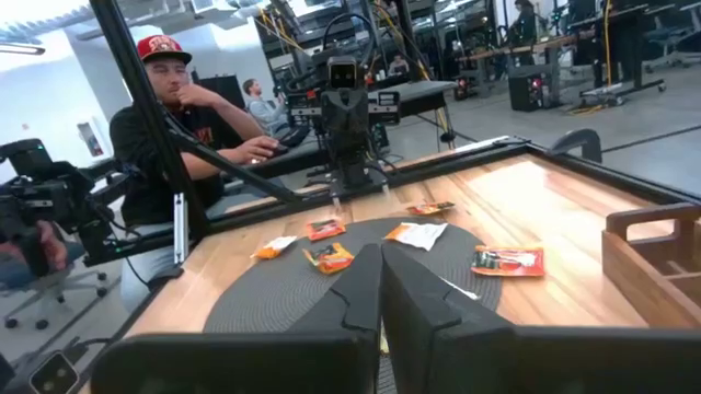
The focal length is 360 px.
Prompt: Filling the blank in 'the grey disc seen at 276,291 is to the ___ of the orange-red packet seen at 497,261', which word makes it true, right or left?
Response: Left.

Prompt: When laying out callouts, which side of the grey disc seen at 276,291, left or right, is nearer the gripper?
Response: Right.

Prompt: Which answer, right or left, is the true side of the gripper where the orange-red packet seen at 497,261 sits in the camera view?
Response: Right.

